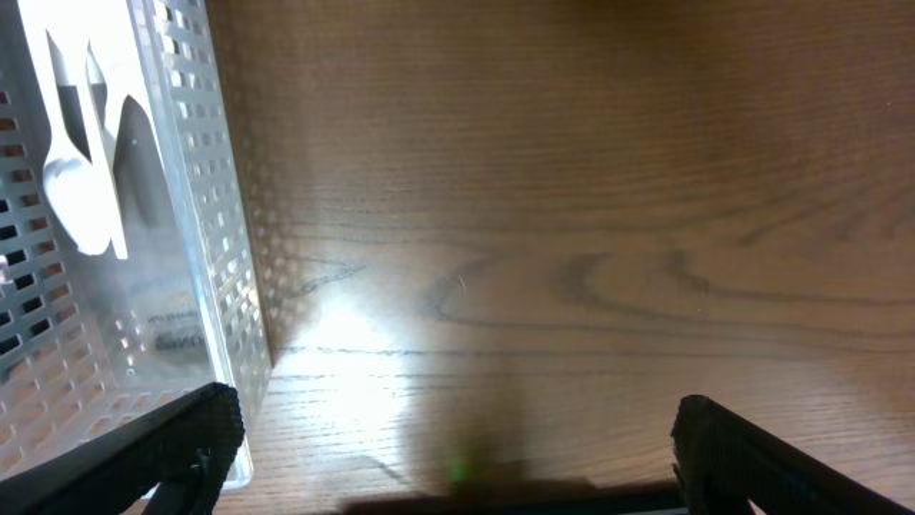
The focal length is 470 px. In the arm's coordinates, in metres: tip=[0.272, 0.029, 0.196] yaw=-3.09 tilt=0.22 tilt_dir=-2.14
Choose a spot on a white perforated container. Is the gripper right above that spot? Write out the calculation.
White perforated container: at (132, 329)
Going straight down, the gripper lands at: (411, 230)
Offset right in the picture ≈ -0.178 m
Offset up in the picture ≈ -0.062 m
Picture right, in the arm's axes = (cos(yaw), sin(yaw)) = (cos(-3.09), sin(-3.09)) = (-0.999, -0.052)
Picture up, in the arm's axes = (-sin(yaw), cos(yaw)) = (0.052, -0.999)
Move = offset right × picture right + offset up × picture up = -0.178 × (-0.999, -0.052) + (-0.062) × (0.052, -0.999) = (0.175, 0.071) m
Goal = tip + move = (0.272, 0.029) + (0.175, 0.071) = (0.447, 0.100) m
Length of the move = √(0.175² + 0.071²) = 0.189 m
Lined up (within 0.02 m)? 0.189 ≥ 0.02, so no
